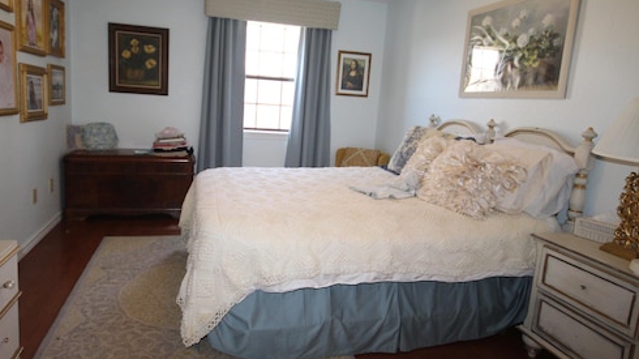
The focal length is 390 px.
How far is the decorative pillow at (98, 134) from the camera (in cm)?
404.7
